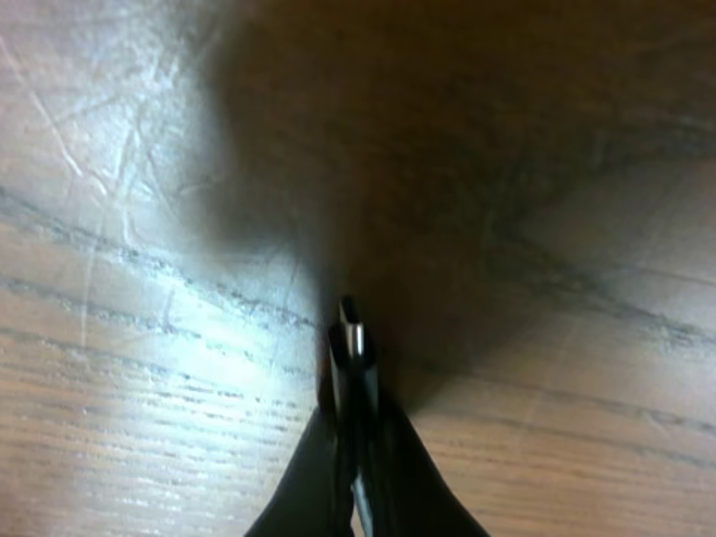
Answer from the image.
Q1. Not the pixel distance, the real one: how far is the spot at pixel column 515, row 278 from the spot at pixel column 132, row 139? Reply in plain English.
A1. Approximately 57 mm.

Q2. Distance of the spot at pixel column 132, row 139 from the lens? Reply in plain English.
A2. I'd estimate 59 mm.

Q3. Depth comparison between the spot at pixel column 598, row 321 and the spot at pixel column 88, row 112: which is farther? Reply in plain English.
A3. The spot at pixel column 598, row 321 is further away.

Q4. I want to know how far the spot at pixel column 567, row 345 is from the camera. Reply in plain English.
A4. Looks like 84 mm.

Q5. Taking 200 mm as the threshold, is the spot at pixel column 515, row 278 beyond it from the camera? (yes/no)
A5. No

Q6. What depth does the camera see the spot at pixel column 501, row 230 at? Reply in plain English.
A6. Somewhere near 69 mm.

